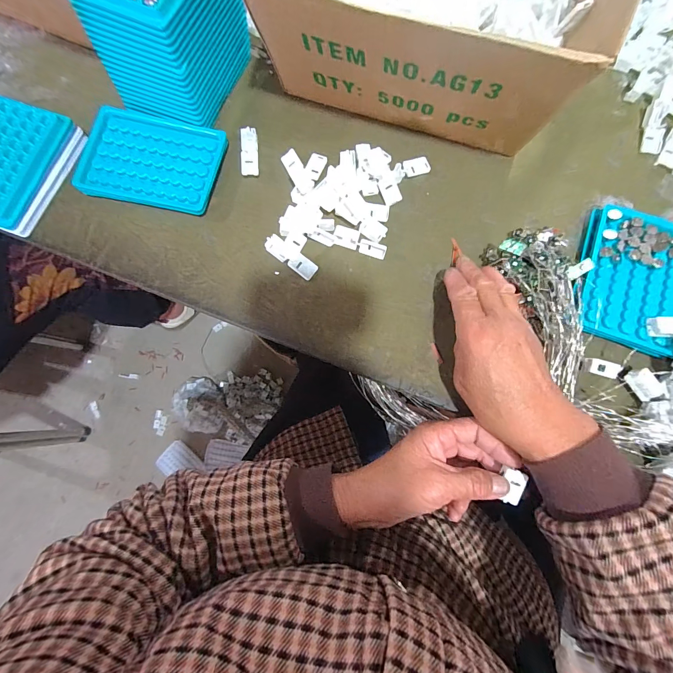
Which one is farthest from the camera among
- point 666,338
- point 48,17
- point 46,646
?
point 48,17

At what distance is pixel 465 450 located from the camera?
0.968 ft

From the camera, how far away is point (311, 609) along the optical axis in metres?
0.195

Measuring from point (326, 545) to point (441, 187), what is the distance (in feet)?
1.233

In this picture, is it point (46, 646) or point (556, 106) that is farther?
point (556, 106)

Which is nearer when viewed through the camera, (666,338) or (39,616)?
(39,616)

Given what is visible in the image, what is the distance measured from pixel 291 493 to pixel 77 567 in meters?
0.150

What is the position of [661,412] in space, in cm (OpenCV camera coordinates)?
(28.0, 6.5, 28.8)

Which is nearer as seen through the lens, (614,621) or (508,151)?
(614,621)

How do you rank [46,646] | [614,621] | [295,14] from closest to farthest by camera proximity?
[46,646] < [614,621] < [295,14]

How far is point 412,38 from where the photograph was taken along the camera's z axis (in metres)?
0.247

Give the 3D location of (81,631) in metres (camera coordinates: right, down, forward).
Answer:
(-0.142, 0.164, 0.186)

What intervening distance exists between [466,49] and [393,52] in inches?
2.20

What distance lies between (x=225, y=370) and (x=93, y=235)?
710 millimetres

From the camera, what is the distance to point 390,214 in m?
0.346

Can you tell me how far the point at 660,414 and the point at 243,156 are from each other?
0.457m

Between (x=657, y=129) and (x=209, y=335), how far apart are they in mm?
1022

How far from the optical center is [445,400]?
311mm

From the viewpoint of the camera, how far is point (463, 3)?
311 mm

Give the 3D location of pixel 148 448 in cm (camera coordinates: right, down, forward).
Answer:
(-56.2, 33.5, 100.1)

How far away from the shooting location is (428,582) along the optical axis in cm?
29.1

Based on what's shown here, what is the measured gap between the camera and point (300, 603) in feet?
0.645

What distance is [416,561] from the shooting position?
12.02 inches
